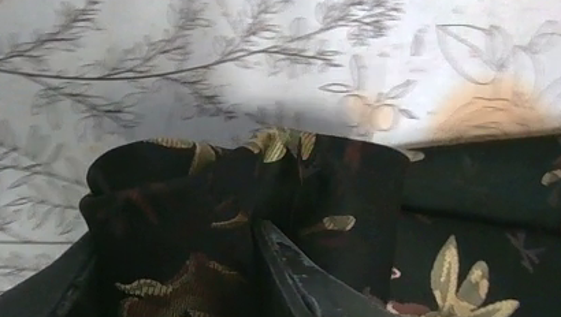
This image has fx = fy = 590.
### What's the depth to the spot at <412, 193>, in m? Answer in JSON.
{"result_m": 0.177}

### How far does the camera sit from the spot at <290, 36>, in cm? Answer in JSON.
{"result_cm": 15.9}

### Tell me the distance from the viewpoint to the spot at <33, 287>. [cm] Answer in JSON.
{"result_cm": 9.4}

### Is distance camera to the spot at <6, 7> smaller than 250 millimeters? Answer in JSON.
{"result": true}

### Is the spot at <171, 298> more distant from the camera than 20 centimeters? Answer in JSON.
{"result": false}

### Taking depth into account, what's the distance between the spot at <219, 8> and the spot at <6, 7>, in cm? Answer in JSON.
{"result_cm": 5.2}

